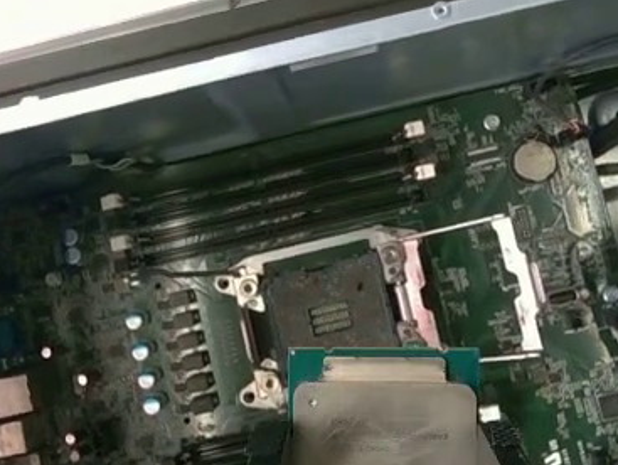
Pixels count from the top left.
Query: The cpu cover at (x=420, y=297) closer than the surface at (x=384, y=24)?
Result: No.
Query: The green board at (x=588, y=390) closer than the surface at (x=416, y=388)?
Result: No.
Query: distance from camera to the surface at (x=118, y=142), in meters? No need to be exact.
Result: 0.29 meters.
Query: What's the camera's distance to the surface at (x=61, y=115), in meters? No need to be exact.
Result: 0.19 meters.
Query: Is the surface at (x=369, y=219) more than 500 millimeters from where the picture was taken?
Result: No.
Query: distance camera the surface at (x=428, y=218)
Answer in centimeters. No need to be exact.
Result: 32 centimeters.
